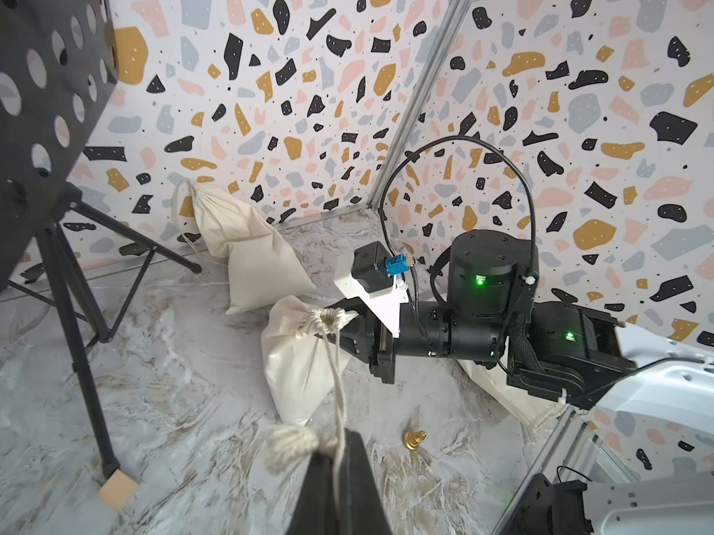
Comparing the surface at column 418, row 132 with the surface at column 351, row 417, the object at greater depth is the surface at column 418, row 132.
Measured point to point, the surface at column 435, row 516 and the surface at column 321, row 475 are 54.1 centimetres apart.
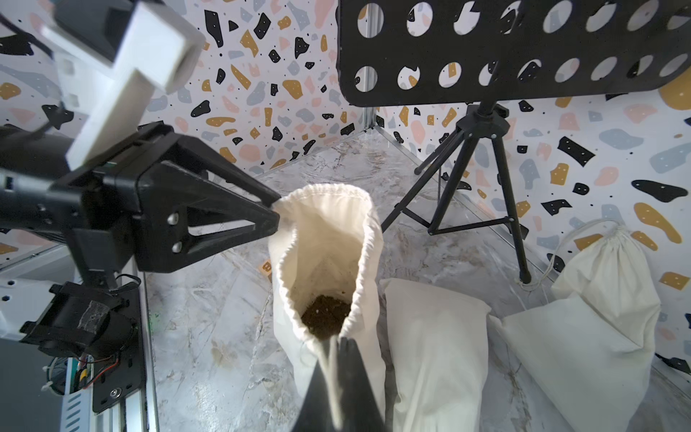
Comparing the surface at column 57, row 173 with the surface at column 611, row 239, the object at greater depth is the surface at column 611, row 239.
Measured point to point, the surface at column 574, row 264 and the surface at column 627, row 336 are 11.9 centimetres apart.
